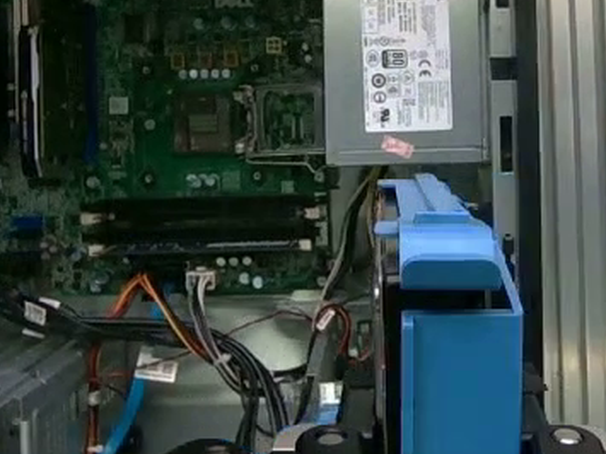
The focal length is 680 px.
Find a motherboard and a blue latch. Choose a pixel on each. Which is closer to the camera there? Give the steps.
Motherboard: at (151, 99), depth ≈ 46.8 cm
Blue latch: at (458, 354), depth ≈ 11.1 cm
Comparison: 11.1 < 46.8
Closer to the camera: blue latch
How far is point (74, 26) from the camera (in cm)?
43.9
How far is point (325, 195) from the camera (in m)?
0.470
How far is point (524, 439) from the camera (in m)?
0.115
